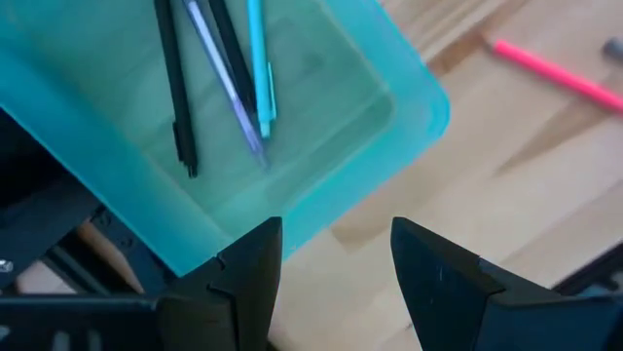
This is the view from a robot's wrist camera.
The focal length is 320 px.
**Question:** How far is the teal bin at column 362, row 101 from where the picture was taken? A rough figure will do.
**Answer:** 0.24 m

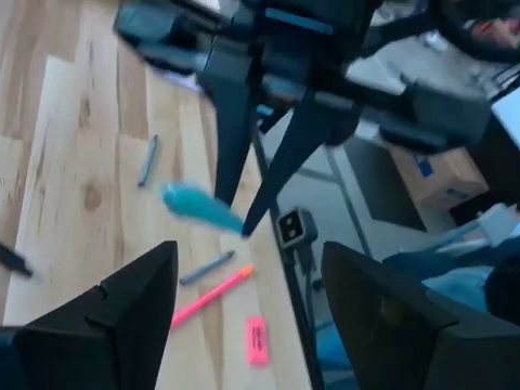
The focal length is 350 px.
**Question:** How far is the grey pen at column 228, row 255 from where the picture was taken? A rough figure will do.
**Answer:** 0.43 m

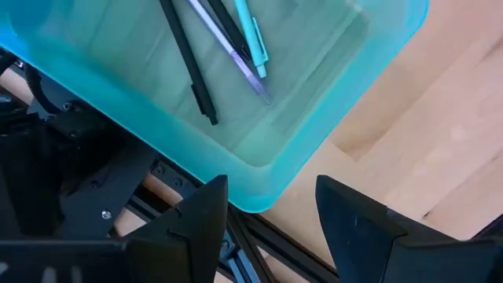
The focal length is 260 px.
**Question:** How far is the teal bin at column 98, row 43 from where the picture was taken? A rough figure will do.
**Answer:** 0.24 m

